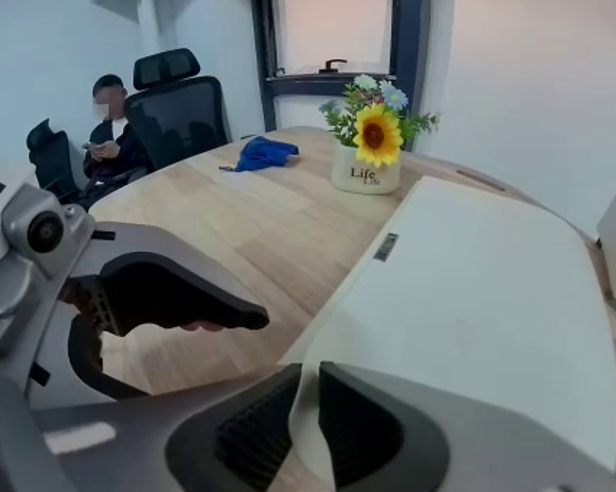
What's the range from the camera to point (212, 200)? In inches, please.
14.8
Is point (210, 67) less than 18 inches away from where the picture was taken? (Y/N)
N
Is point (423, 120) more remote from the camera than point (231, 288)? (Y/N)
Y
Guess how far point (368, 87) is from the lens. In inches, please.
10.9
